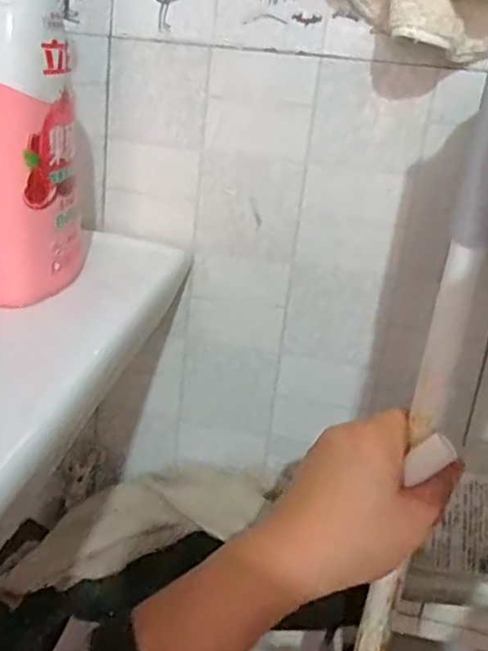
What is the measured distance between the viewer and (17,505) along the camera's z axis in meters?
0.539

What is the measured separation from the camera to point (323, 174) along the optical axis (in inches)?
17.52

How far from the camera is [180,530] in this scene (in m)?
0.510

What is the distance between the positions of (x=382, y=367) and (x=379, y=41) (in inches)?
9.20

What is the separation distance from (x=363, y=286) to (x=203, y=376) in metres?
0.150

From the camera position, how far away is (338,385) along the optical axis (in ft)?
1.657

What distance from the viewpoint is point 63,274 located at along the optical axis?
36.9 centimetres

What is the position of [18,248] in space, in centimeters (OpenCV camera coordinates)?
(-12.3, -4.2, 33.6)

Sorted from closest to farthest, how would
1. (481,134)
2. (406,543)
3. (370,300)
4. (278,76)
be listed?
(481,134)
(406,543)
(278,76)
(370,300)

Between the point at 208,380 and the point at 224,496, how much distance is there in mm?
94

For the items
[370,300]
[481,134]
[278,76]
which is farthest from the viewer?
[370,300]

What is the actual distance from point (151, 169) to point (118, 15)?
110 mm

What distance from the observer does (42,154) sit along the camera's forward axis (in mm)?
322

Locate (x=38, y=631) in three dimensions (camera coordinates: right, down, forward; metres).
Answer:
(-0.161, 0.238, 0.510)

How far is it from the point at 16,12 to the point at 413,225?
292mm

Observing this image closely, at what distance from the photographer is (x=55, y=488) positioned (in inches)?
22.06

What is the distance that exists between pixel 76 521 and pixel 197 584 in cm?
21.2

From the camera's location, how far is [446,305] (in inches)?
13.03

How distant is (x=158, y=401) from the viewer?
0.536 m

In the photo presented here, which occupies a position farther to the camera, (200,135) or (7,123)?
(200,135)

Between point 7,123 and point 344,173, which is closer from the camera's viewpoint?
point 7,123

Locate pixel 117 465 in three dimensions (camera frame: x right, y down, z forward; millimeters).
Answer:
(-112, 122, 565)

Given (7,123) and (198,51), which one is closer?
(7,123)
